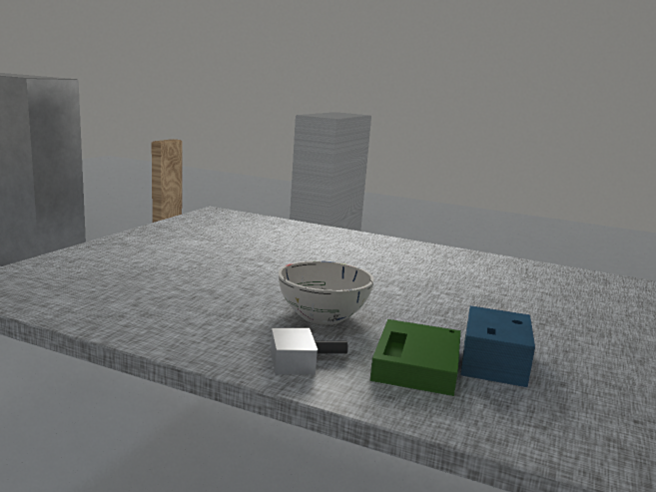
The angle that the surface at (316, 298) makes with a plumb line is 12°.
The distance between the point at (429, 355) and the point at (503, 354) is 3 inches.
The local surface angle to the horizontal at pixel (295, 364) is 90°.
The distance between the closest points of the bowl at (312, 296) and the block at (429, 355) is 2 inches.
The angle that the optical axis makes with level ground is 15°.
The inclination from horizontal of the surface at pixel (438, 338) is 0°.
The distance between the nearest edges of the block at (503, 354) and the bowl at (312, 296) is 5 inches.
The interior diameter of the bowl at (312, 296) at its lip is 5 inches.
